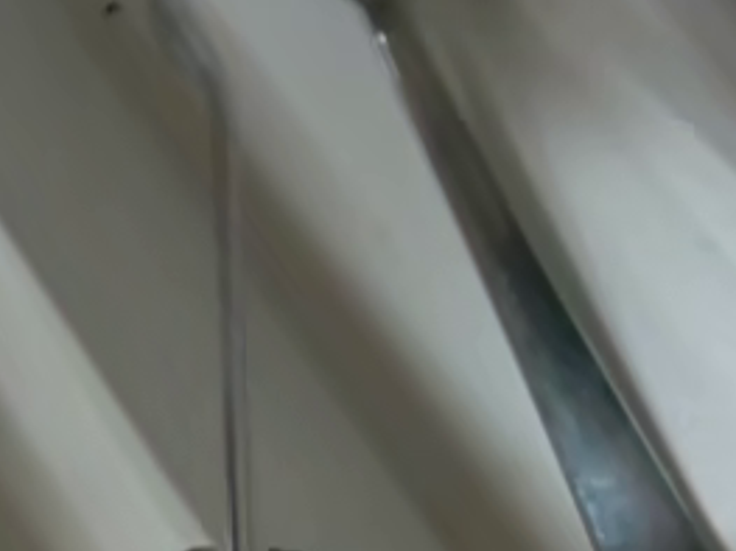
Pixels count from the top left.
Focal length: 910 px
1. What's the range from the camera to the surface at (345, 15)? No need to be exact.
18cm
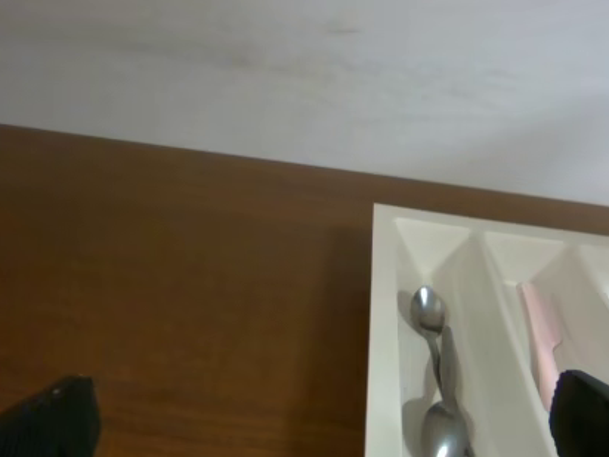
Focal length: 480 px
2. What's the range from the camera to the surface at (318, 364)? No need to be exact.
33cm
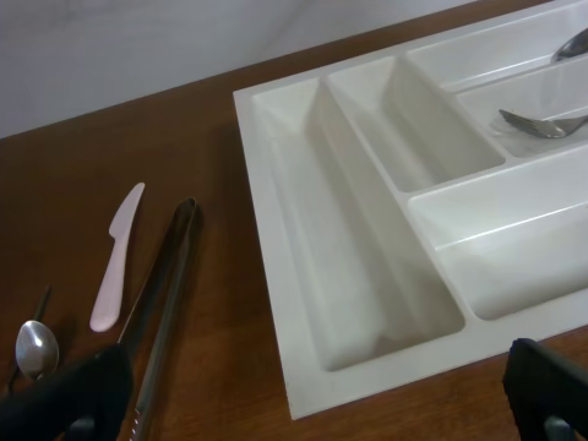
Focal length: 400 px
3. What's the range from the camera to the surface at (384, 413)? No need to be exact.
21cm
